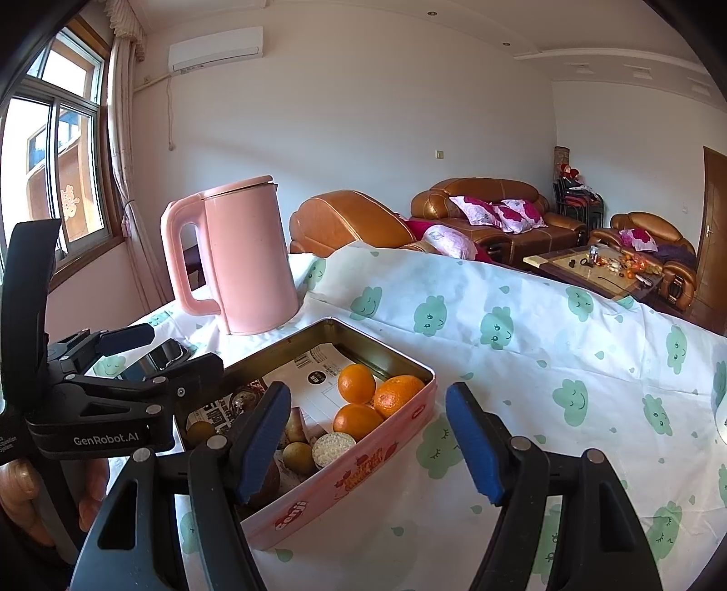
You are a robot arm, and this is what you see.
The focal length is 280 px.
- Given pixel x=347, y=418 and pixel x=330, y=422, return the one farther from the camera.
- Pixel x=330, y=422 lies farther out.
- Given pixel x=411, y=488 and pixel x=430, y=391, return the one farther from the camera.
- Pixel x=430, y=391 lies farther out.
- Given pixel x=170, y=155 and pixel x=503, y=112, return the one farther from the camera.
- Pixel x=503, y=112 lies farther out.
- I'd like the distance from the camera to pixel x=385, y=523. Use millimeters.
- It's 154 mm away.
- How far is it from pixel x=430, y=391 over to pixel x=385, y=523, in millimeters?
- About 110 mm apart.
